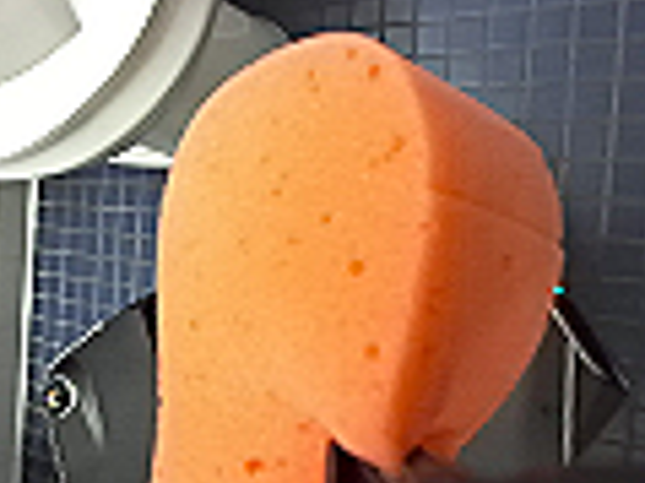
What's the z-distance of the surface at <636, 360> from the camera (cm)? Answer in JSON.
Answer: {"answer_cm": 64.1}
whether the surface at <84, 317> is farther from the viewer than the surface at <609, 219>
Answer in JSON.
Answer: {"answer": true}
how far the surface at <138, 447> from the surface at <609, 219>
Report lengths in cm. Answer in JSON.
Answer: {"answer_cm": 67.4}
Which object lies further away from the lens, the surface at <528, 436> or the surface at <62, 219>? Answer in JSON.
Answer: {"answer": "surface at <62, 219>"}
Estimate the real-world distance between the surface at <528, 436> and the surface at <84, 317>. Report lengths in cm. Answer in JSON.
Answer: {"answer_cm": 89.6}
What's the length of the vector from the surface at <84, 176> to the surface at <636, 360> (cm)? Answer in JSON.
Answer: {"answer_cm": 102.0}
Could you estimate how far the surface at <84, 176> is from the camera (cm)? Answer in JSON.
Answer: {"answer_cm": 97.9}
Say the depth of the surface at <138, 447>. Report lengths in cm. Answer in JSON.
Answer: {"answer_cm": 57.2}
